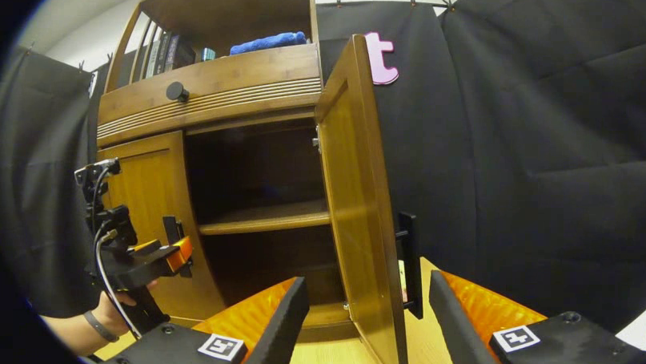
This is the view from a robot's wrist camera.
Question: Determine whether the spot at pixel x=520, y=36 or the cabinet at x=214, y=91 is closer to the camera.
Answer: the cabinet at x=214, y=91

Question: How far is the spot at pixel x=182, y=131 from where the picture was taken?
Answer: about 273 millimeters

Question: Which of these two is further from the camera: the spot at pixel x=186, y=200, the spot at pixel x=491, y=223?
Answer: the spot at pixel x=491, y=223

Question: Estimate the distance between the camera and the spot at pixel x=419, y=159.
Answer: about 593 millimeters

Question: What's the depth to the spot at pixel x=295, y=171?
Answer: about 485 millimeters

